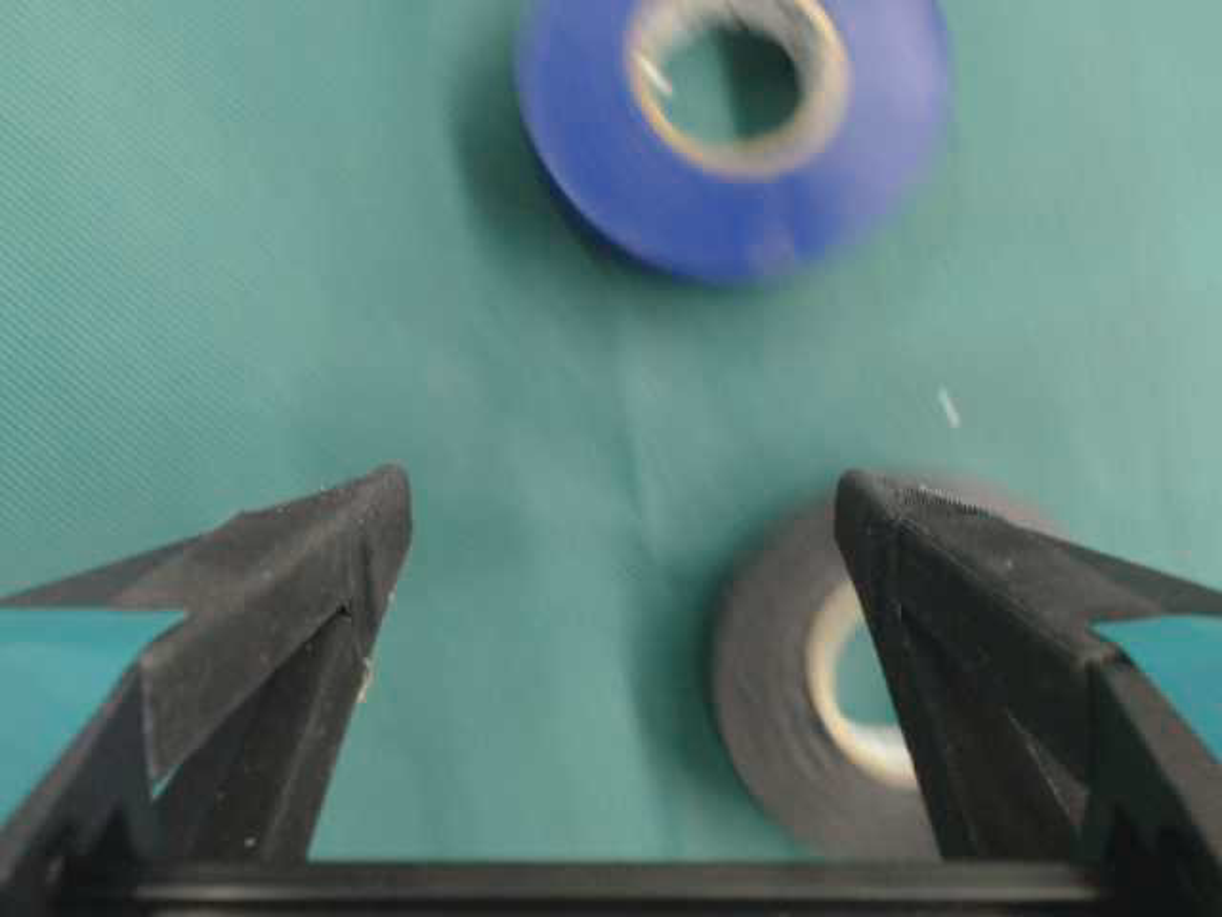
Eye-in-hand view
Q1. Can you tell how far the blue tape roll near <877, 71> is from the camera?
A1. 0.212 m

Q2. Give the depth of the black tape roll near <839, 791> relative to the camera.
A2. 0.207 m

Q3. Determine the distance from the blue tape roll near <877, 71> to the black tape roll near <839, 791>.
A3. 0.125 m

